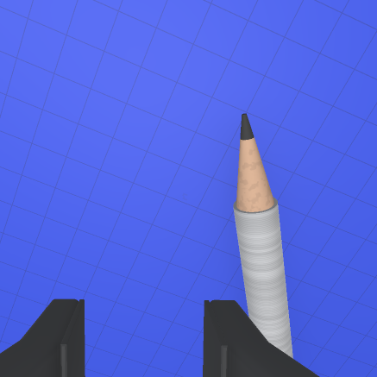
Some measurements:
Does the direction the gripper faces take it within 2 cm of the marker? No.
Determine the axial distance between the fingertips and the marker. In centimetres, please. Close to 3.6 cm.
